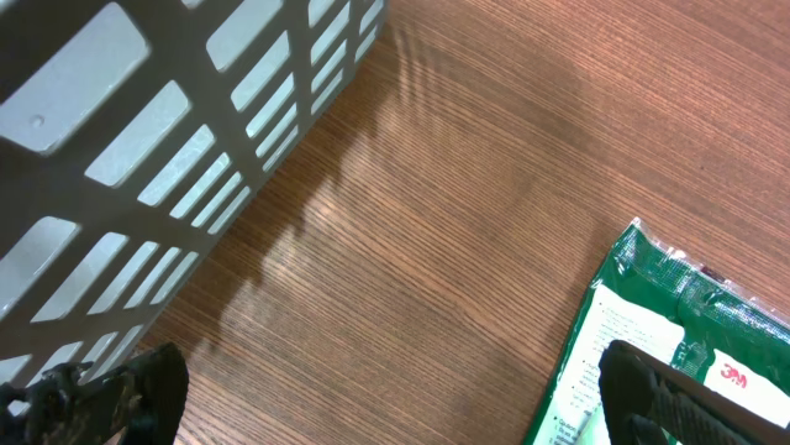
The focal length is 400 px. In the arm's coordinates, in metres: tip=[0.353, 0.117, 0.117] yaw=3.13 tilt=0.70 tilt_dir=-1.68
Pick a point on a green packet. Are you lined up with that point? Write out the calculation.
Green packet: at (659, 303)
Going straight down, the gripper lands at: (375, 341)
Error right in the image ≈ 0.163 m
Error up in the image ≈ 0.022 m
Image right, in the arm's axes = (cos(yaw), sin(yaw)) = (cos(3.13), sin(3.13)) = (-1.000, 0.012)
Image up, in the arm's axes = (-sin(yaw), cos(yaw)) = (-0.012, -1.000)
Move = error right × image right + error up × image up = 0.163 × (-1.000, 0.012) + 0.022 × (-0.012, -1.000) = (-0.163, -0.020) m
Target = tip + move = (0.353, 0.117) + (-0.163, -0.020) = (0.190, 0.097) m
Length of the move = √((-0.163)² + (-0.020)²) = 0.164 m
Lined up (within 0.02 m)? 0.164 ≥ 0.02, so no
